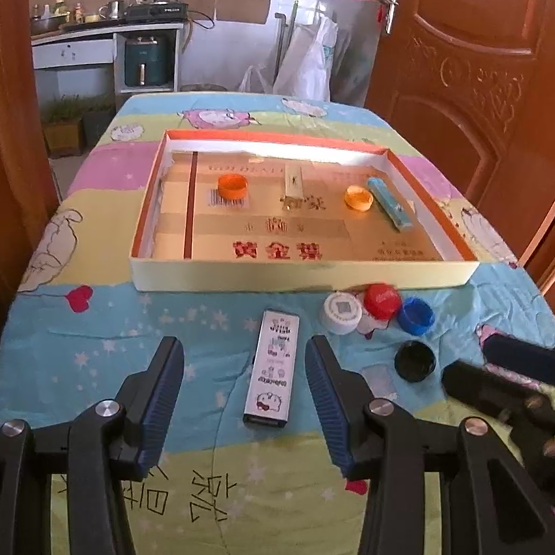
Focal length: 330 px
**Would a small pan to the right move the black cap located at x=415, y=360 closer to the edge of the picture? Format: JSON**
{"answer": "no"}

**If this photo were cropped to just its right half, would most of the black cap located at x=415, y=360 survive the crop? Format: JSON**
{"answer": "yes"}

